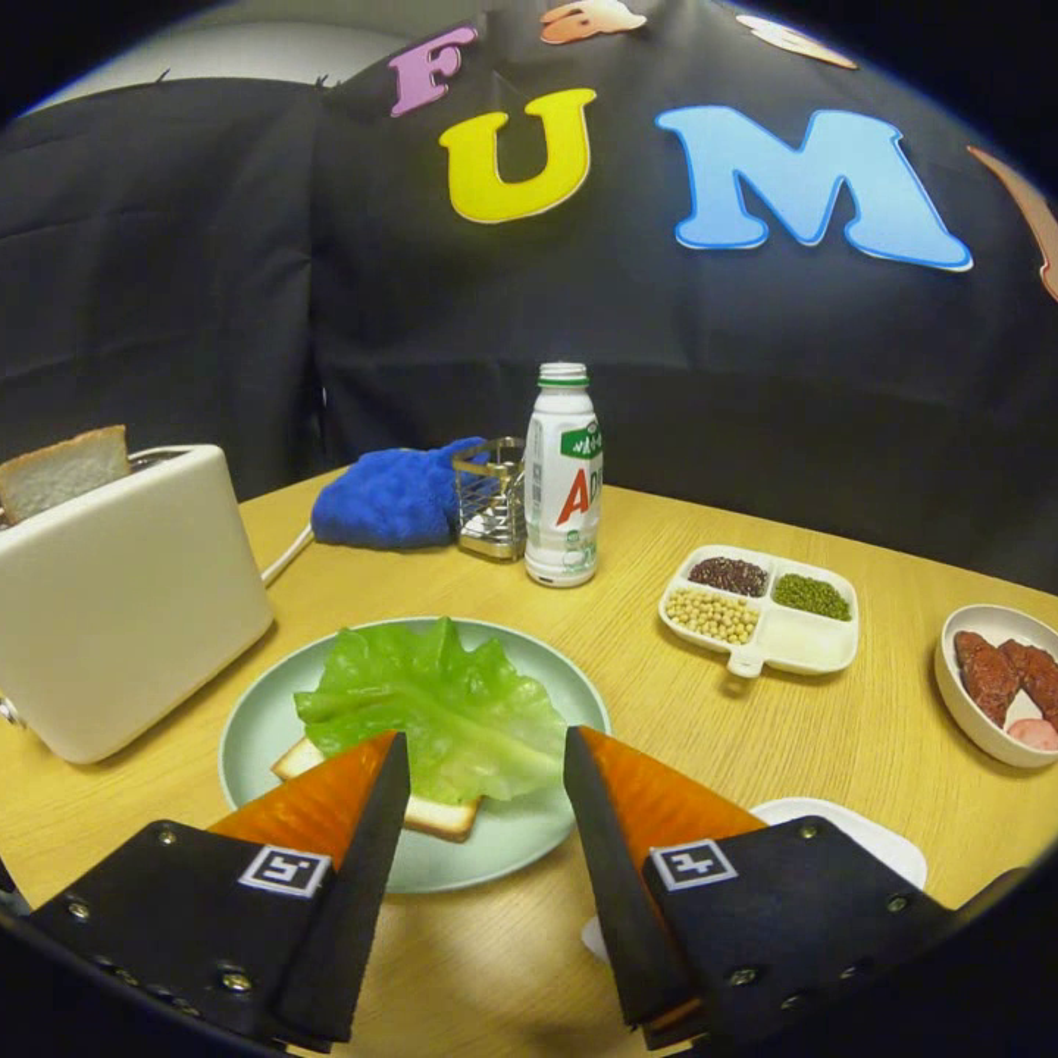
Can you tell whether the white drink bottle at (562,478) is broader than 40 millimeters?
Yes

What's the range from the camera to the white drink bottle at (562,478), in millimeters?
Approximately 369 millimeters.

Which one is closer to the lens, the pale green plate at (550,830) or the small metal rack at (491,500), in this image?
The pale green plate is nearer the lens.

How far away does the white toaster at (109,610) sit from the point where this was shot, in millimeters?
208 millimeters from the camera.

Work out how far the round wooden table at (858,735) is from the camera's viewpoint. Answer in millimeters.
Depth: 211 millimeters.

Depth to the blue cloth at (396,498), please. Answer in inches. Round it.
The depth is 19 inches.

